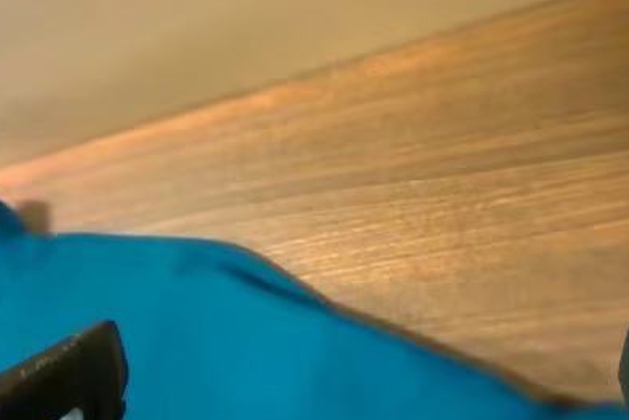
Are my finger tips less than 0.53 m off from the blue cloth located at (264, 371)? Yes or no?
Yes
